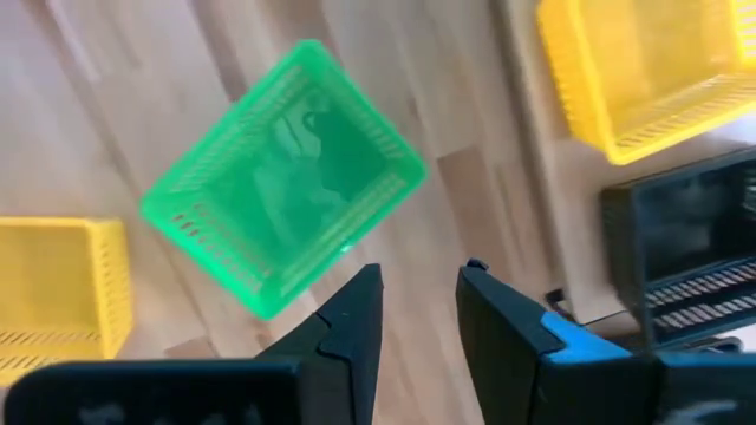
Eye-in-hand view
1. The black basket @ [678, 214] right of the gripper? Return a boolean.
true
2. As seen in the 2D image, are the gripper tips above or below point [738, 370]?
The gripper tips appear above point [738, 370] in the 2D image.
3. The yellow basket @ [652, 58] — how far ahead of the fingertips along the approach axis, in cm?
It's 19.1 centimeters.
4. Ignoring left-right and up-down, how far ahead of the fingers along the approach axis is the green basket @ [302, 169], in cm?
The green basket @ [302, 169]: 19.3 centimeters.
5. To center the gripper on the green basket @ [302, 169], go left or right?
Left, that's it.
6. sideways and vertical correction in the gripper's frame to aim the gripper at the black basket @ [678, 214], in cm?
To center the black basket @ [678, 214] on the tool axis, the gripper moves 21.6 centimeters right and 4.7 centimeters down.
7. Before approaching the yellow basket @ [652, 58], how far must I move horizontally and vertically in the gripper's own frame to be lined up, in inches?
The in-plane displacement from the gripper axis to the yellow basket @ [652, 58] amounts to 7.0 inches right and 2.5 inches up.
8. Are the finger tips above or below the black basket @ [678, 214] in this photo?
The finger tips appear below the black basket @ [678, 214] in the photo.
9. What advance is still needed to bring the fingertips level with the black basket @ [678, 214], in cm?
17.8 centimeters from the fingertips.
